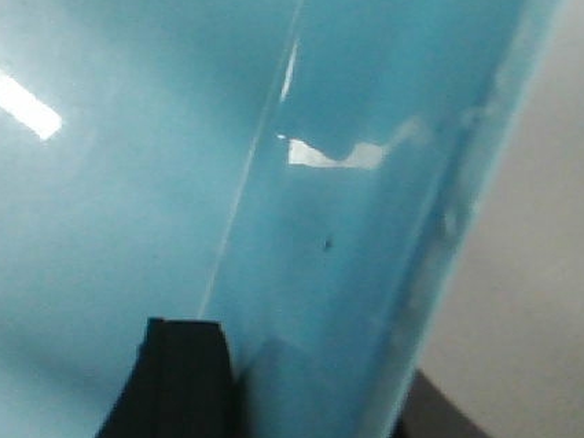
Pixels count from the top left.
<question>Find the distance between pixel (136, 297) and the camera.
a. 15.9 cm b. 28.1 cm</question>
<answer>a</answer>
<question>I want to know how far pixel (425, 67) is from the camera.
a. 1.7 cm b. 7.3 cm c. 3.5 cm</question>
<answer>b</answer>
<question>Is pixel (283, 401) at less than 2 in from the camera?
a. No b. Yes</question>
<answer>a</answer>
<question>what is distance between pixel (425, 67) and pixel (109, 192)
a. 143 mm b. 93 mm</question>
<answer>b</answer>
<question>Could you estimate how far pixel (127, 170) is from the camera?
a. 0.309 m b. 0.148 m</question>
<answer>b</answer>
